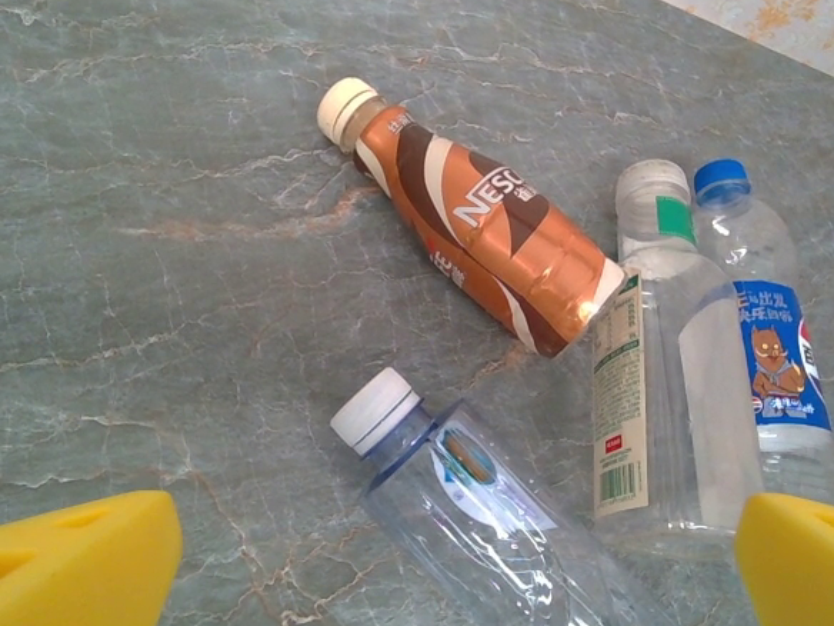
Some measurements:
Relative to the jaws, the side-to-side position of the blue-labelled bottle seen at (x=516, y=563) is 2 centimeters right.
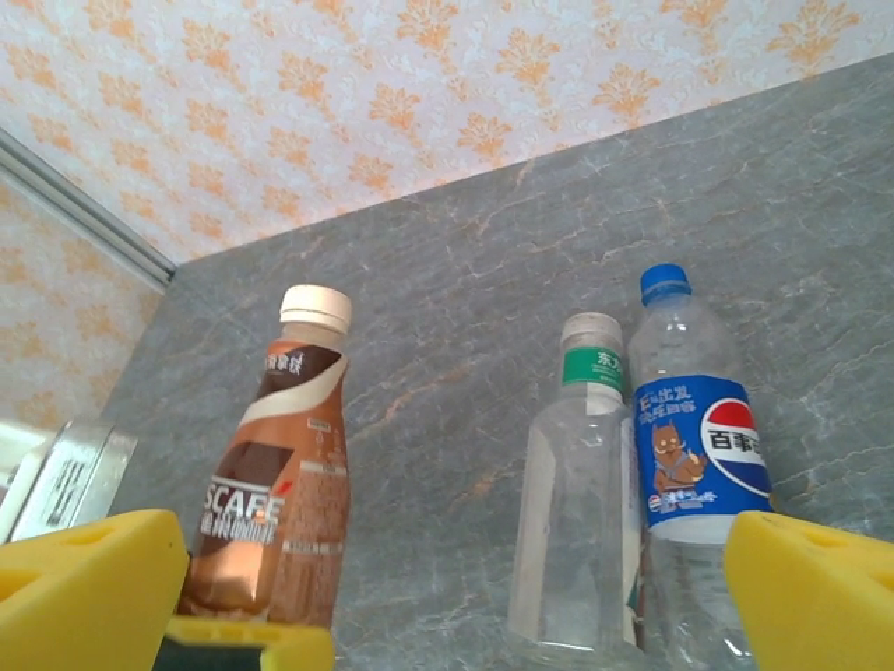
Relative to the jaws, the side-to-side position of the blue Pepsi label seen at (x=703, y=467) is 12 centimeters right.
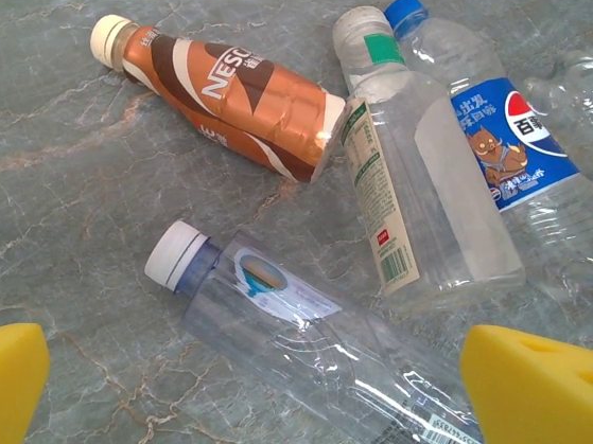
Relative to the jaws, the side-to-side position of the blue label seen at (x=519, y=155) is 16 centimeters right.
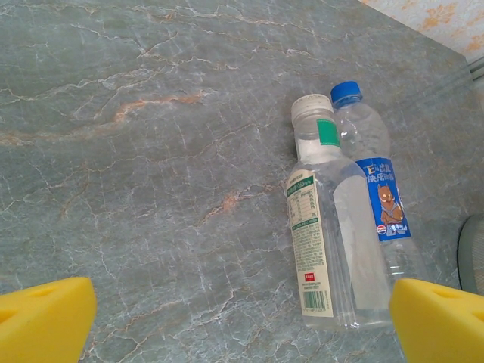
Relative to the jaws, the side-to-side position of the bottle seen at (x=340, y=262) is 7 centimeters right.
